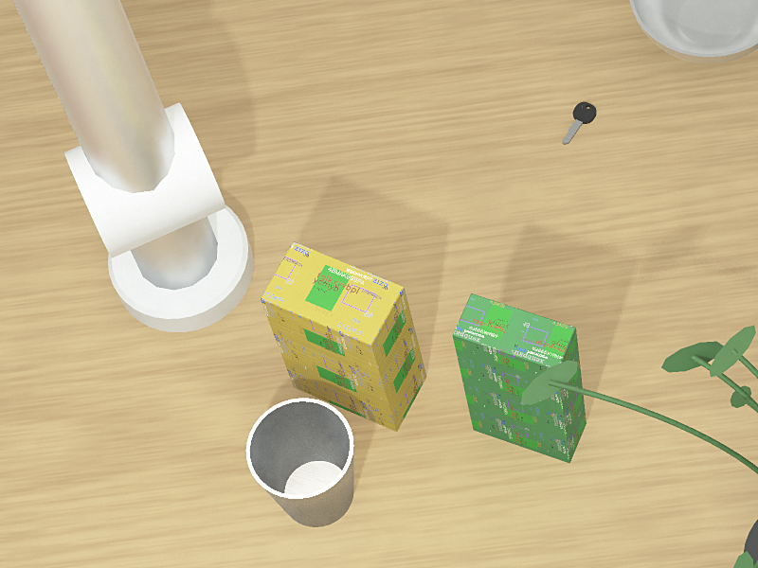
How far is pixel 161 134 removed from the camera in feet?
5.925

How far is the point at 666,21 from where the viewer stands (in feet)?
6.797

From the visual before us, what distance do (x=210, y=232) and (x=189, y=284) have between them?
4.9 centimetres

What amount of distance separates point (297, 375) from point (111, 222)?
211mm

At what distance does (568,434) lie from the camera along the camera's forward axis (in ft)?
6.084

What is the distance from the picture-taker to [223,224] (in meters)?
2.000

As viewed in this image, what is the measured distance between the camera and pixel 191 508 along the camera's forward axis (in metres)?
1.922

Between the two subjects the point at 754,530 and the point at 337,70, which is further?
the point at 337,70

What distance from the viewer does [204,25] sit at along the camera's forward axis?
2.138 metres

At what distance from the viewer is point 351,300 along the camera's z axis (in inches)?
70.75

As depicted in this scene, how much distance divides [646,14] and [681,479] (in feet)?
1.431

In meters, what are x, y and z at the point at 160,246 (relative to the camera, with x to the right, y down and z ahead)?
(-0.180, -0.031, 1.907)

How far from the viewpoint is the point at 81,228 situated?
2.056m

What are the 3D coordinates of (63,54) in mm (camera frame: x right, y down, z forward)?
(-230, -168, 1687)

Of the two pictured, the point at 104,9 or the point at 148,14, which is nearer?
the point at 104,9

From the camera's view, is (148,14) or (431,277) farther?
(148,14)

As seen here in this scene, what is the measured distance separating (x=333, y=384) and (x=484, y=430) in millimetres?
130

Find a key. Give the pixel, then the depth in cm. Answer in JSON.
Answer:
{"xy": [580, 119], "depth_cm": 204.0}
